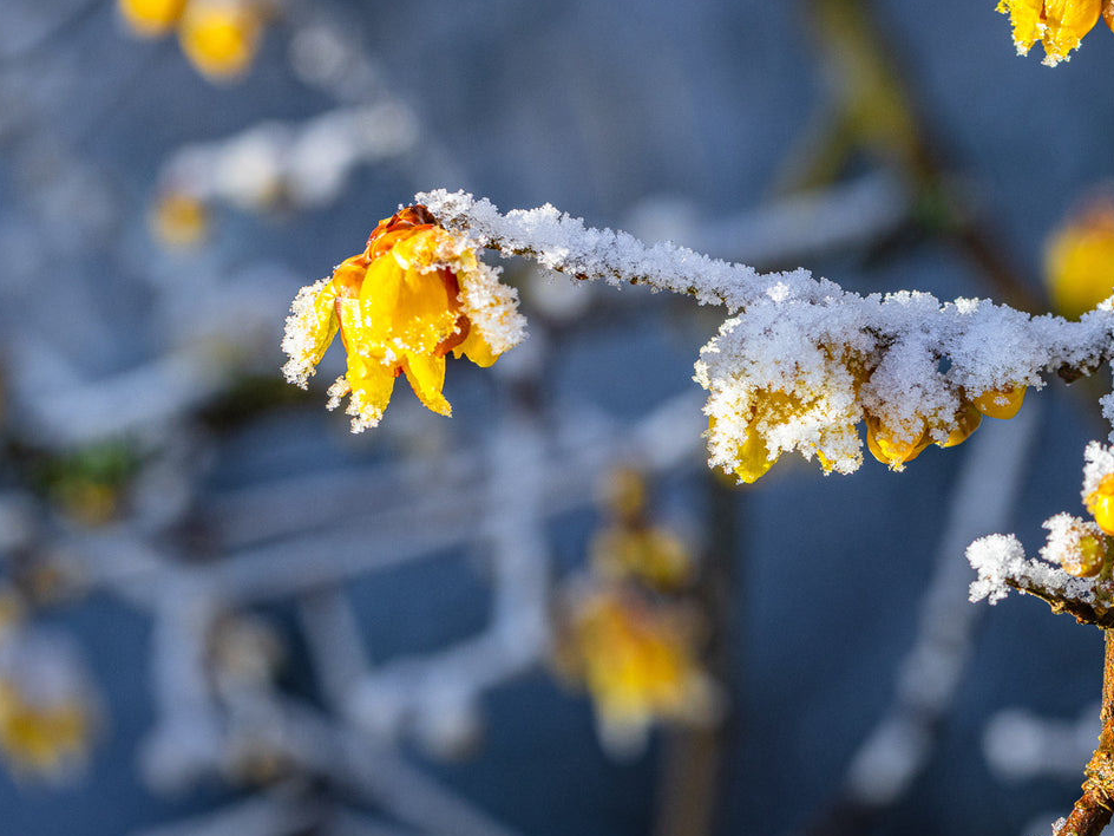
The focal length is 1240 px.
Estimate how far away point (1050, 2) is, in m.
0.118
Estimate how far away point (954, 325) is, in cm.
11.6
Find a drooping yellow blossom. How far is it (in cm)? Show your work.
Position in the image: (402, 317)
Endpoints: (284, 367), (496, 275)
Apparent span = √((496 − 284)² + (367 − 275)²) = 231 px
True span ≈ 2.2 cm
Depth = focal length × true span ÷ apparent span = 1240 × 2.2 ÷ 231 = 11.8 cm
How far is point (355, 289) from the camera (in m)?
0.118
